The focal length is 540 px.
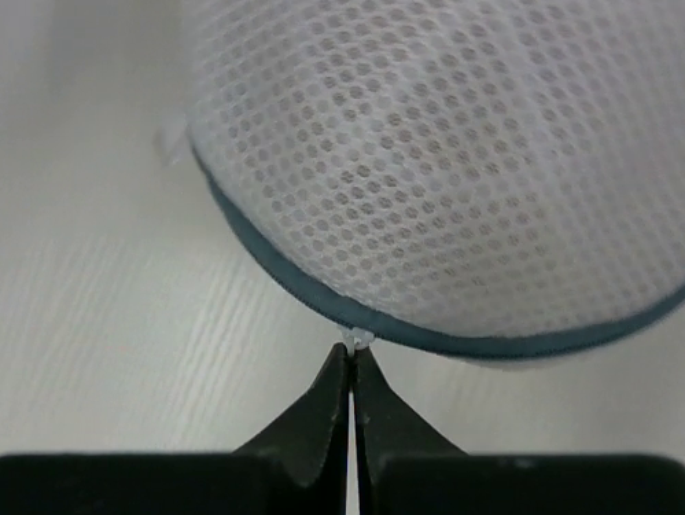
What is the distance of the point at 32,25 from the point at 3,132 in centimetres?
5.2

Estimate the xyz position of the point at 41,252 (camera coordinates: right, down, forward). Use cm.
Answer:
(-14.1, -0.2, 25.4)

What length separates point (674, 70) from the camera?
0.384ft

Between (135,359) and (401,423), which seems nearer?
(401,423)

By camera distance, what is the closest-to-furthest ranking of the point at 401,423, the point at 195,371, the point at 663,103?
the point at 401,423 → the point at 663,103 → the point at 195,371

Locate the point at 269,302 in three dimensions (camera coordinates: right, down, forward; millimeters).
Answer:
(-32, 21, 241)

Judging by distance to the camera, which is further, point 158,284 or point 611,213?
point 158,284

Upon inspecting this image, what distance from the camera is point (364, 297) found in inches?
5.20

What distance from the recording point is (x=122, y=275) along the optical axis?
249 millimetres

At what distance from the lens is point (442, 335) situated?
0.425 ft

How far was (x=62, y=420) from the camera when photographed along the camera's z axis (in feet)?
0.823

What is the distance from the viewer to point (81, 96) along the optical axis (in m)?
0.253

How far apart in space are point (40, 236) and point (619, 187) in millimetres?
244

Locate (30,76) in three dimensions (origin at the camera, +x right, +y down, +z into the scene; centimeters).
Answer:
(-14.5, -8.4, 25.6)

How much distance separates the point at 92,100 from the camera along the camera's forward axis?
253 millimetres

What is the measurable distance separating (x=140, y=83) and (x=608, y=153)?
8.21 inches

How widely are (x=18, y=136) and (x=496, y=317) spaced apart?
0.787 feet

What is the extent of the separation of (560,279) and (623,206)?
21 mm

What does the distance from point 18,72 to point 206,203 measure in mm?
110

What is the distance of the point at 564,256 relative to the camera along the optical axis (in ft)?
0.394

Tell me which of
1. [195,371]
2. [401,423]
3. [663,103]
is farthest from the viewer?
[195,371]

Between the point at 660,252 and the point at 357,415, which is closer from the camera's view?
the point at 357,415

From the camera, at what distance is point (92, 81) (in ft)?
0.830
